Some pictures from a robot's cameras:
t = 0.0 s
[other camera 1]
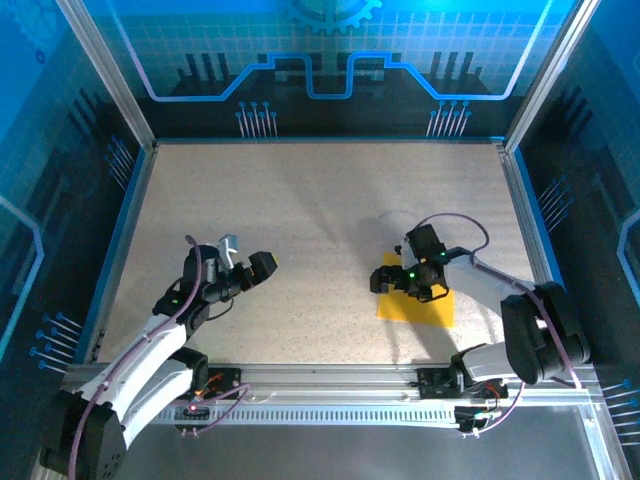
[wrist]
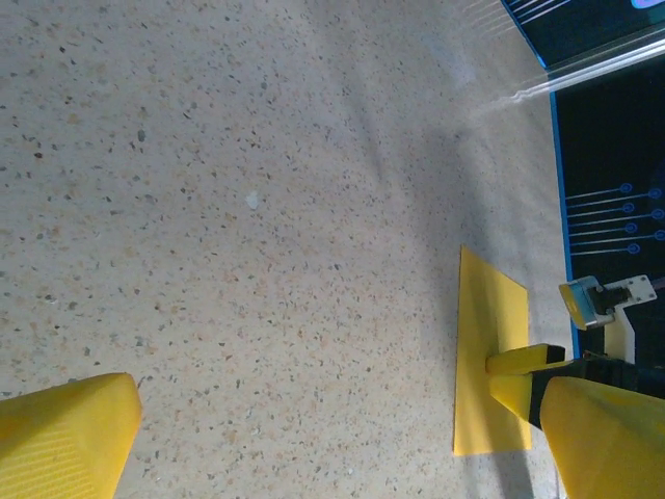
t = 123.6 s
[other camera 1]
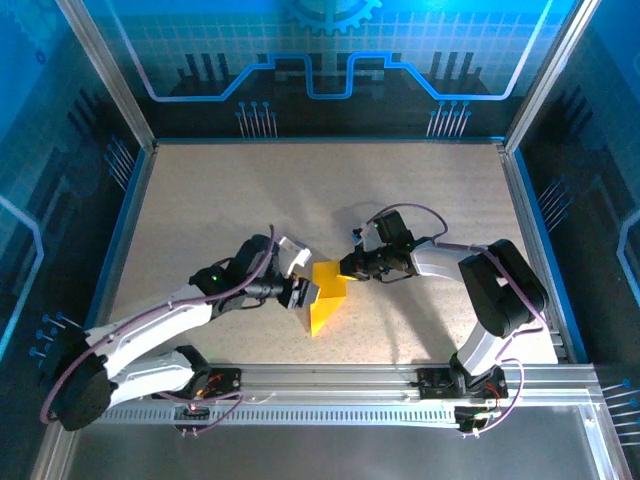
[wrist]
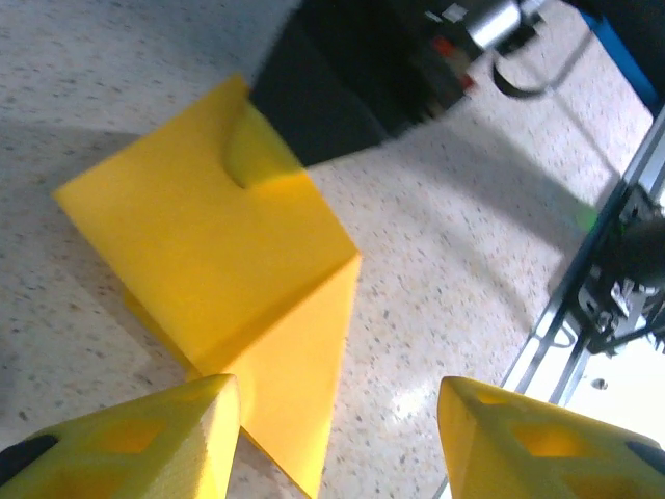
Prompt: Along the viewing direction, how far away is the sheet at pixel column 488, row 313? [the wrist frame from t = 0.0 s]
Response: approximately 16.8 in

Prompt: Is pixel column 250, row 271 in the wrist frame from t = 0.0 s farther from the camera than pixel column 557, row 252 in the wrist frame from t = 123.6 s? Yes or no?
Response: no

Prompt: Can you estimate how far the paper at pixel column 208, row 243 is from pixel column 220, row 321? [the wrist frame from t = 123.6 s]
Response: approximately 1.4 in

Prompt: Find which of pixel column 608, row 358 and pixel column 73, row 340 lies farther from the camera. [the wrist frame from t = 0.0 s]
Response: pixel column 608, row 358

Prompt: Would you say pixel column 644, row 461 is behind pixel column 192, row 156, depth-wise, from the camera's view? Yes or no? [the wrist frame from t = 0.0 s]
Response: no

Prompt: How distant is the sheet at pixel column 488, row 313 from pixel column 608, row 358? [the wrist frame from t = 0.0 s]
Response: approximately 5.4 in

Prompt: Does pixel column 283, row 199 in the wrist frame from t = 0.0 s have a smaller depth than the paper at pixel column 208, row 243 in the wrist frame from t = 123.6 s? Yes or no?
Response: no

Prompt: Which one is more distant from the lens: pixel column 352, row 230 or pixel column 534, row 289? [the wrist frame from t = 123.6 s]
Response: pixel column 534, row 289

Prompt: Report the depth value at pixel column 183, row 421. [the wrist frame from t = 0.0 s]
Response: approximately 7.0 in

